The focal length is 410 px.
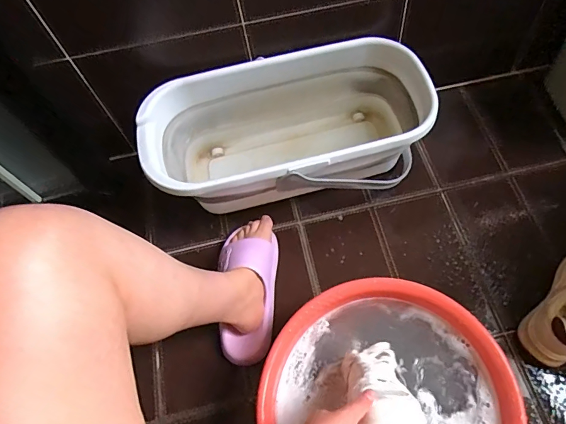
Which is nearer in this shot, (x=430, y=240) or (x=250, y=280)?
(x=250, y=280)

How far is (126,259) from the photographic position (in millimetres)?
410

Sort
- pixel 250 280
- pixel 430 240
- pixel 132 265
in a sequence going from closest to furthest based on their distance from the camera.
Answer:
pixel 132 265, pixel 250 280, pixel 430 240

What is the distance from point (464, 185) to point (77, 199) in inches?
31.26

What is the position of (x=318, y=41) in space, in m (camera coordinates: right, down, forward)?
(0.071, -0.335, 0.802)

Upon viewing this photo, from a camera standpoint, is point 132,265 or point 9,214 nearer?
point 9,214

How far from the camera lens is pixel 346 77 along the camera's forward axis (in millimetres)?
845

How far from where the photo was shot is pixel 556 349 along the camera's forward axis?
631mm

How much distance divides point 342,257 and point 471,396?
0.32m

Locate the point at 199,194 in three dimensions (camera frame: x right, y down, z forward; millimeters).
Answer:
(-137, -30, 690)

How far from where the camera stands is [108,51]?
74.8 centimetres

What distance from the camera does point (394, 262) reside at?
777 mm

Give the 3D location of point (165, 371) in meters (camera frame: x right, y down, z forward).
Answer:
(-0.206, 0.282, 0.738)

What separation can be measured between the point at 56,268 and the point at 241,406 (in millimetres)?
524

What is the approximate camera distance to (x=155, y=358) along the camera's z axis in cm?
72.3

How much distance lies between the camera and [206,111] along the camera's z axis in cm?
83.2

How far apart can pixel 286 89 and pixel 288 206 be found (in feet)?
0.81

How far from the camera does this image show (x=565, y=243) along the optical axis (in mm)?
861

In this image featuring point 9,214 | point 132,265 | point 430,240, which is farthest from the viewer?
point 430,240

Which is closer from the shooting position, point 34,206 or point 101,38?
point 34,206

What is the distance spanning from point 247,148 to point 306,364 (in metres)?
0.49

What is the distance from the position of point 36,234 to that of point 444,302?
54.1 centimetres

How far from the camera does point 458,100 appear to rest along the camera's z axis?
983mm
